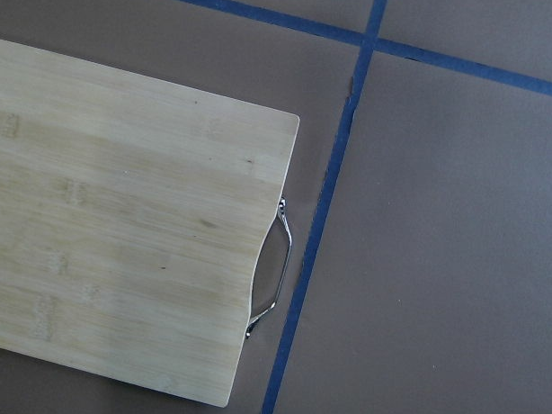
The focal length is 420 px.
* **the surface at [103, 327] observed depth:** 33.6 cm
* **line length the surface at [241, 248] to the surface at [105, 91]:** 16.4 cm
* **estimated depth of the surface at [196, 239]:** 32.9 cm
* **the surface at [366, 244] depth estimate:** 33.8 cm
